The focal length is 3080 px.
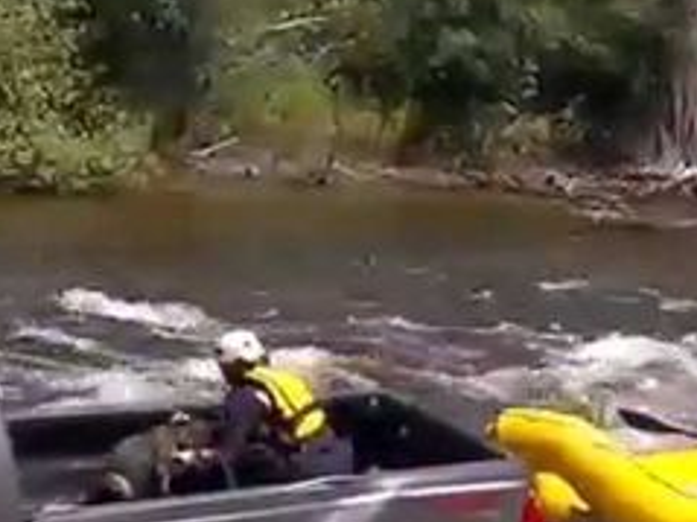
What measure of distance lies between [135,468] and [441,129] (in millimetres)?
18644

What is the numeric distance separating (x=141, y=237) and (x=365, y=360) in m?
6.02

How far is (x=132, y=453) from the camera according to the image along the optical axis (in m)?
14.0

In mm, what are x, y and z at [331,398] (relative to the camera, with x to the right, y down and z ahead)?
(-85, 663, 14880)

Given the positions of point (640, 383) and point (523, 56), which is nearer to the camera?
point (640, 383)

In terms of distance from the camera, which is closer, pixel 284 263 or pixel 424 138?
pixel 284 263

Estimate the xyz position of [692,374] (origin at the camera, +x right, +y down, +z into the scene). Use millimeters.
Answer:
(2391, 789, 21316)

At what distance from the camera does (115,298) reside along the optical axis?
77.3 ft

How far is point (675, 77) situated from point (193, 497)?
19316mm

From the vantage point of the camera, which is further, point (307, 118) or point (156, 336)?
point (307, 118)

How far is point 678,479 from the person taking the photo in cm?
1592

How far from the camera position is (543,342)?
22366mm

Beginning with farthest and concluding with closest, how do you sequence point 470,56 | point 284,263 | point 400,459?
point 470,56, point 284,263, point 400,459

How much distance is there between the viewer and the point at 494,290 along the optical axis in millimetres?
24744

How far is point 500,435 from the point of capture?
15654mm

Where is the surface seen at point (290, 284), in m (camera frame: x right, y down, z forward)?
(-0.47, 0.19, 24.64)

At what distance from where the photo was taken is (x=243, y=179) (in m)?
30.7

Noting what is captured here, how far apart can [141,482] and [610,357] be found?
8.36m

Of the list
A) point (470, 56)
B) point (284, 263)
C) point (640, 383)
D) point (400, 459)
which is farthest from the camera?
point (470, 56)

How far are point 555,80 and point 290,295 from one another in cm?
946

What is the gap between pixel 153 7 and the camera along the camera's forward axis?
3113cm

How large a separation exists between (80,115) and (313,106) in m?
2.96

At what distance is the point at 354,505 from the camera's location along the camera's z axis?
13.6m
